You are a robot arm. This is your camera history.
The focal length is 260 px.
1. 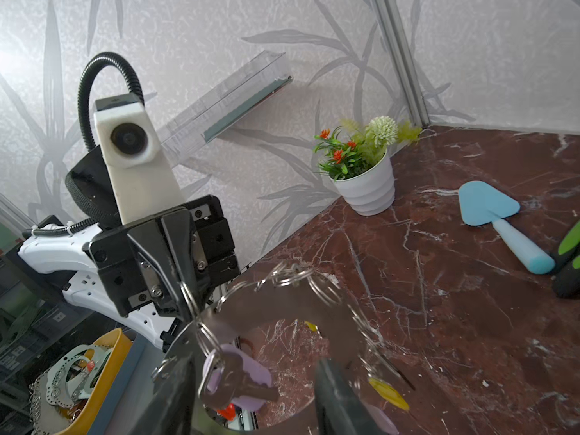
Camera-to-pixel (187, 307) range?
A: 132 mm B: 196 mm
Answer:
A
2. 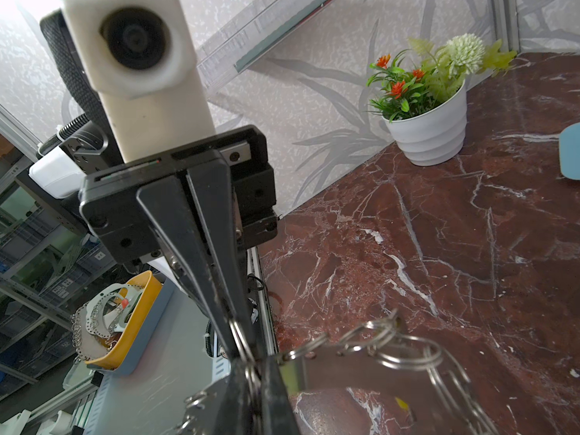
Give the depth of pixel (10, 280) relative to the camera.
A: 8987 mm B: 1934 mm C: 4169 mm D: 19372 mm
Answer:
B
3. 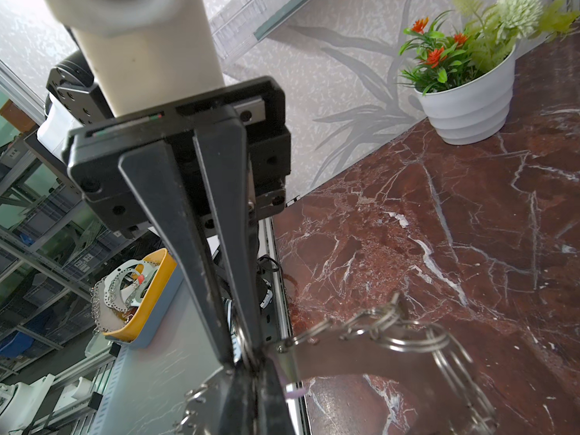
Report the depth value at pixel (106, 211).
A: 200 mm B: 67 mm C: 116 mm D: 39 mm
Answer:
C
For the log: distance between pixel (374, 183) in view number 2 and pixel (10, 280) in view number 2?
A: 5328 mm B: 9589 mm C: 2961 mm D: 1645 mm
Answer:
C
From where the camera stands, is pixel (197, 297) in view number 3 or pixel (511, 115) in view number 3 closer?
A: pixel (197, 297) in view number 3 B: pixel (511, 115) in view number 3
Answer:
A
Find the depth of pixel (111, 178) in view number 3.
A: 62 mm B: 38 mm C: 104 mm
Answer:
C
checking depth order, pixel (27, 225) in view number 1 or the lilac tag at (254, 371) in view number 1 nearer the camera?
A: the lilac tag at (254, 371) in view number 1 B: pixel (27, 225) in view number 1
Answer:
A
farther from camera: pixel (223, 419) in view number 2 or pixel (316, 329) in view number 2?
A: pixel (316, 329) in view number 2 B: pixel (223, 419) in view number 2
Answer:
A
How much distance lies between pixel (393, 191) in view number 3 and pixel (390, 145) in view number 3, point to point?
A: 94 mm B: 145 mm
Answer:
B
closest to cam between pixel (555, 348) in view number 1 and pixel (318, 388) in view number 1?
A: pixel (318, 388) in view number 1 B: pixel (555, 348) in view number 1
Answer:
A
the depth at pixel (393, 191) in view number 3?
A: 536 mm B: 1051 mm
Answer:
A
